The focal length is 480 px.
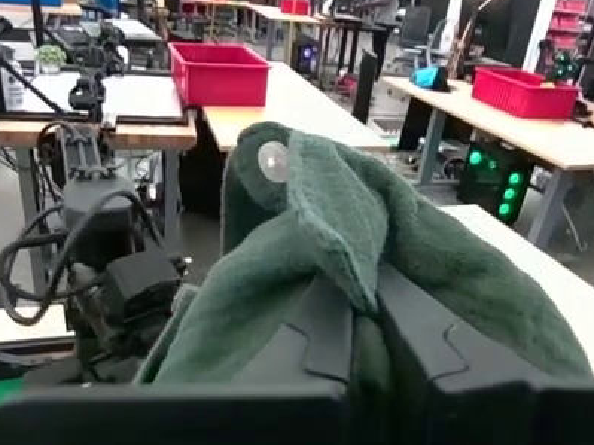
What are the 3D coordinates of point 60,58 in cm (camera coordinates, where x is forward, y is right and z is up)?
(250.9, -124.8, 86.3)

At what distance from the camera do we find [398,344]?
7.7 cm

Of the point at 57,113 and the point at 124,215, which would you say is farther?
the point at 57,113

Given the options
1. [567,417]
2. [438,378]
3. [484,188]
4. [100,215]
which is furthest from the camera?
[484,188]

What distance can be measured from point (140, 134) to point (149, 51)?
162.5 centimetres

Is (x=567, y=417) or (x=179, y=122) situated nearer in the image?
(x=567, y=417)

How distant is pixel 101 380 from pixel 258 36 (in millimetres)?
6016

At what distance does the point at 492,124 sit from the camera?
2874 mm

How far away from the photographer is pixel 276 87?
3.082 metres

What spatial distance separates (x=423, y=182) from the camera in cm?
387.8

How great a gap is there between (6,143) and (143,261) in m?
1.903

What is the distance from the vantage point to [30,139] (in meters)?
1.924

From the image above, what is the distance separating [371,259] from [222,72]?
244.1cm

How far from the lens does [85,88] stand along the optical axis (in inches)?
75.80

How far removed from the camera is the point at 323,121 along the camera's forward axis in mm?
2482

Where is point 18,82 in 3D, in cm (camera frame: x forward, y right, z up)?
(215.3, -125.9, 63.3)

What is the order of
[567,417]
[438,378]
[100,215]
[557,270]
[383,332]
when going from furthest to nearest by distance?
[557,270], [100,215], [383,332], [438,378], [567,417]

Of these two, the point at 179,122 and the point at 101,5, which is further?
the point at 101,5

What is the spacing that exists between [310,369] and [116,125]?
7.354 ft

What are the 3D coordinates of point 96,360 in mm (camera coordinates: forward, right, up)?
(363, -151, -104)

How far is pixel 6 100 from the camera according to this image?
6.761ft

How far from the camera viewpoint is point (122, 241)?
412 mm

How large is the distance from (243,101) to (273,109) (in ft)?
0.570
